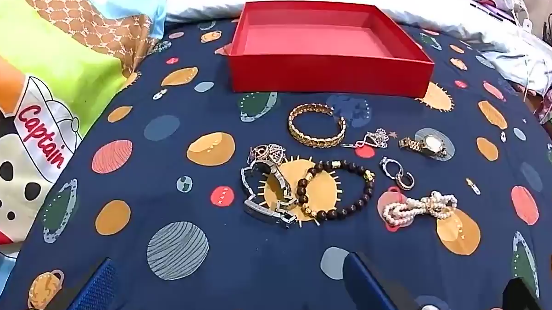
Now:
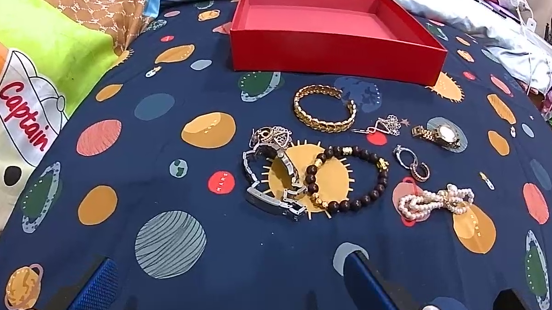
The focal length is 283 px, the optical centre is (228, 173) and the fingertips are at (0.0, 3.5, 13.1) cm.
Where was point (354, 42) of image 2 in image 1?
[345, 62]
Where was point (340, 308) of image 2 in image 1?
[327, 305]
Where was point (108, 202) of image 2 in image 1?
[123, 215]
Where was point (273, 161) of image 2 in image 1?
[268, 176]
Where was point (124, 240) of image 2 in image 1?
[136, 248]
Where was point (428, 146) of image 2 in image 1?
[415, 157]
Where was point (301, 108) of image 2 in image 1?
[294, 126]
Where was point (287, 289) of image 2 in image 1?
[279, 288]
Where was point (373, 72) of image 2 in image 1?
[363, 88]
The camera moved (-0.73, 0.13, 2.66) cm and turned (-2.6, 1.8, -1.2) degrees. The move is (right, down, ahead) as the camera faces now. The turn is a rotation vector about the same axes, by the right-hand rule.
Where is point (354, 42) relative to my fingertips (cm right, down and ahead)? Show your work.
Match in image 1: (345, 62)
Lens distortion: too large to triangulate
Estimated depth ≈ 23.9 cm
Right of the camera ≈ 12.5 cm
Down from the camera ≈ -13.0 cm
Offset = (right, down, depth) - fingertips = (12.5, -13.0, 23.9) - (0.0, 3.5, 13.1) = (12.5, -16.5, 10.8) cm
Between the fingers? no
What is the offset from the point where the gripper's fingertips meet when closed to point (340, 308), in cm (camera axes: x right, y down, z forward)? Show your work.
Match in image 1: (327, 305)
Lens distortion: too large to triangulate
Estimated depth ≈ 14.1 cm
Right of the camera ≈ 6.5 cm
Down from the camera ≈ 7.8 cm
Offset = (right, down, depth) - fingertips = (6.5, 7.8, 14.1) - (0.0, 3.5, 13.1) = (6.5, 4.3, 1.0) cm
Between the fingers? no
